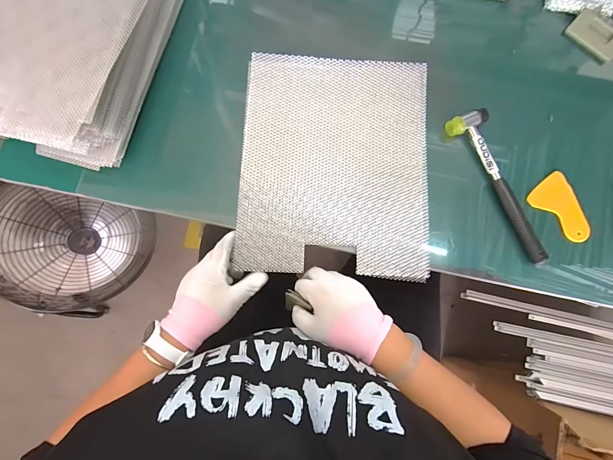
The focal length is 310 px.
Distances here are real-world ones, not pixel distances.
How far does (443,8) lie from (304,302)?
0.574 m

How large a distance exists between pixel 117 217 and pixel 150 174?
16.5cm

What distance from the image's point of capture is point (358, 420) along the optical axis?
247 millimetres

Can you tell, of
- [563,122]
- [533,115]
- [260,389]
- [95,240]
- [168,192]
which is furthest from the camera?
[168,192]

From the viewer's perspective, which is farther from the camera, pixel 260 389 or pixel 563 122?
pixel 563 122

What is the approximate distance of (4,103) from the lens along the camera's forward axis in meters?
0.380

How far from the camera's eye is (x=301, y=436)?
235mm

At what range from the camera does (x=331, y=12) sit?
2.022 ft

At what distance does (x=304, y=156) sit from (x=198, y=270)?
0.745ft

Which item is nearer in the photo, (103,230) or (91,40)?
(91,40)

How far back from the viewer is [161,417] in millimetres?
231

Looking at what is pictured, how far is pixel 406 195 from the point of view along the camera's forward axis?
0.457 m

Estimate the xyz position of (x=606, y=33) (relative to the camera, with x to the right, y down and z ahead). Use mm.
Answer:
(482, -315, 492)

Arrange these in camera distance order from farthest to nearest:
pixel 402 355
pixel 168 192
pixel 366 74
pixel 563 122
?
pixel 168 192
pixel 563 122
pixel 366 74
pixel 402 355

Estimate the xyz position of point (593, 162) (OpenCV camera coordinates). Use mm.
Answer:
(573, -135, 611)

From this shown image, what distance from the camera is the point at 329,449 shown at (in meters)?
0.229

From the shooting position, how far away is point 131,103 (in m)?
0.438

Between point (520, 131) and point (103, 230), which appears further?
point (103, 230)

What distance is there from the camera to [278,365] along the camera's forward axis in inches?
11.55

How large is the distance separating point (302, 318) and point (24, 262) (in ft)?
2.680

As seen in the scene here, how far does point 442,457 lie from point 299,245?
28.4 centimetres

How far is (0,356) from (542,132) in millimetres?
2252

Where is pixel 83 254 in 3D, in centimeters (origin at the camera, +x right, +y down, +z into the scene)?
(-64.3, 7.0, 88.4)
